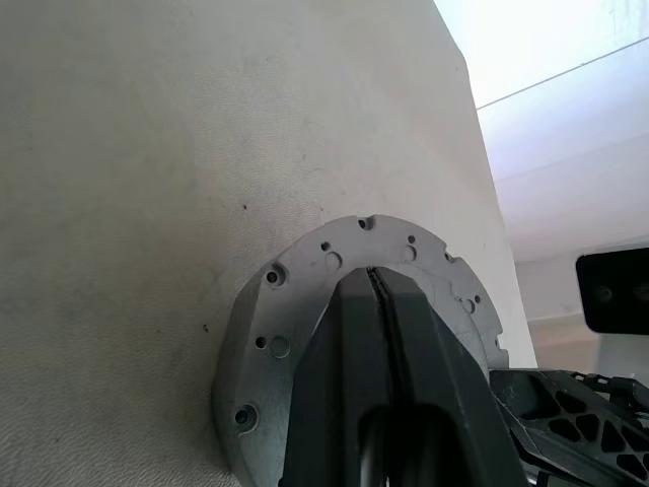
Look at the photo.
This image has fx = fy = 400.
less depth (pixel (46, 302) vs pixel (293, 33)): Pixel (46, 302)
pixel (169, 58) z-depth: 14 centimeters
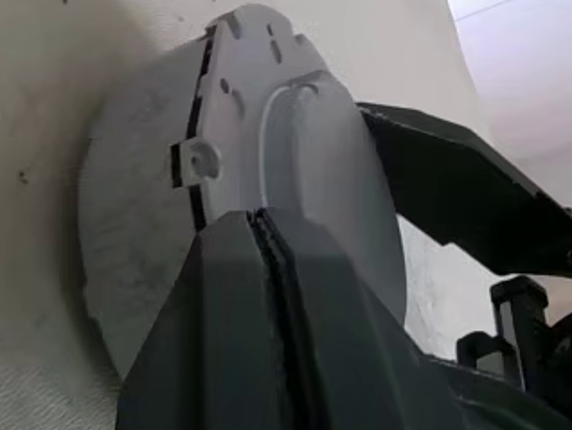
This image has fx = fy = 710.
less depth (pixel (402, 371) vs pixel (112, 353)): Pixel (402, 371)
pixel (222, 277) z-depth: 7 centimeters
